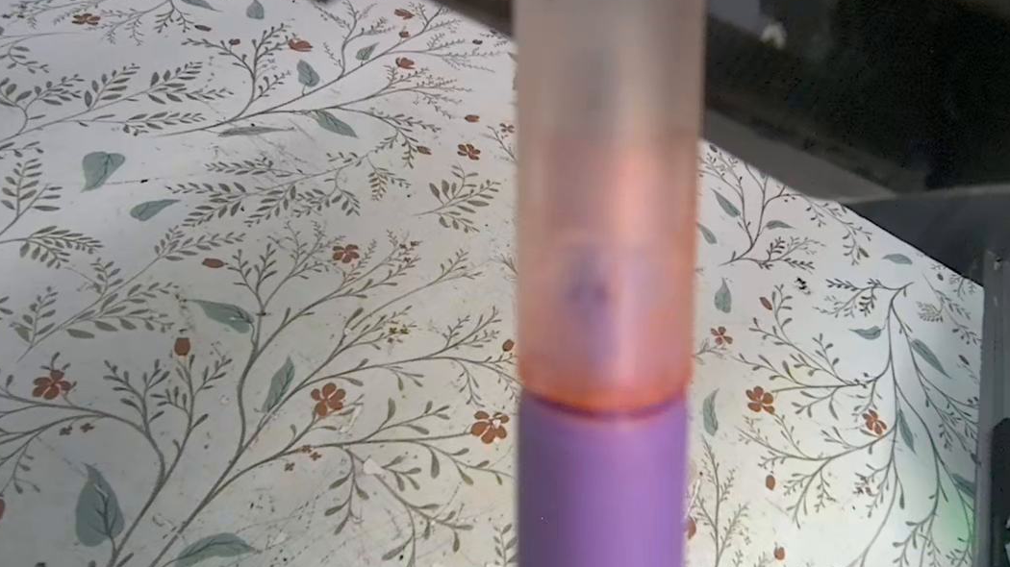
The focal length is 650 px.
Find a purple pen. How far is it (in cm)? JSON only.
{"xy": [578, 519], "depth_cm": 4.9}
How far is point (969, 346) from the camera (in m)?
0.483
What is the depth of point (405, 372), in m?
0.322
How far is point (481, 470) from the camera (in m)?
0.300
